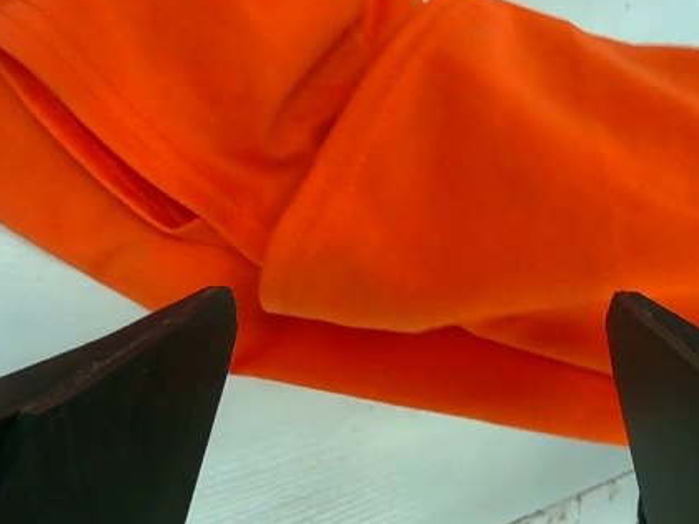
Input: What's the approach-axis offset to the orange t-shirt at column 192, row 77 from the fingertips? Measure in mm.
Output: 82 mm.
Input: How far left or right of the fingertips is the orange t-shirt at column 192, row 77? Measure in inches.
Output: Left 2.9 in.
